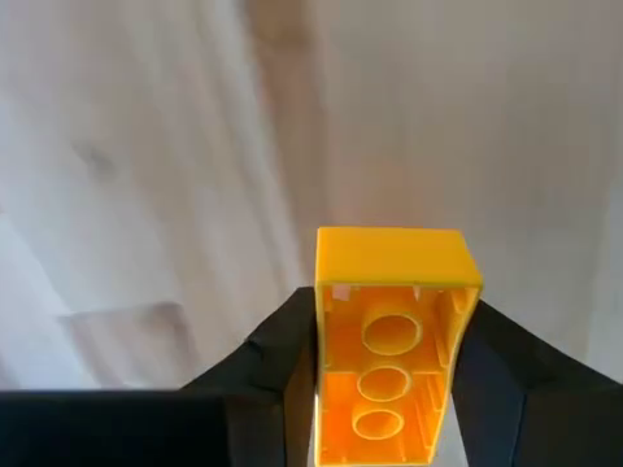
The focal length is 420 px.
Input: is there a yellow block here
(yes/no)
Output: Yes
